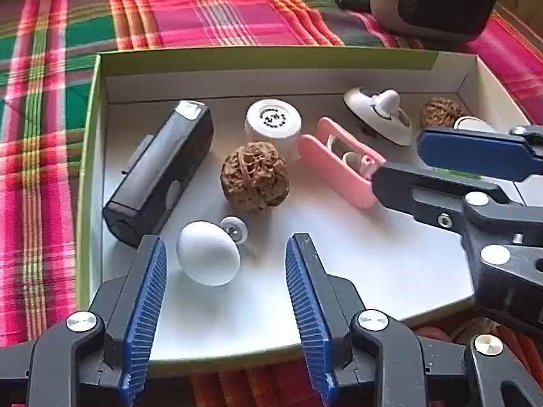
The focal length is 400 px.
> open gripper how much for the brown ball at [254, 173]? Use millimetres.
28 millimetres.
> The pink clip — depth? Use millimetres.
175 millimetres.
> If you stretched a string from the pink clip at [347, 173] straight to the brown ball at [254, 173], how long would it be? Use millimetres.
47 millimetres.
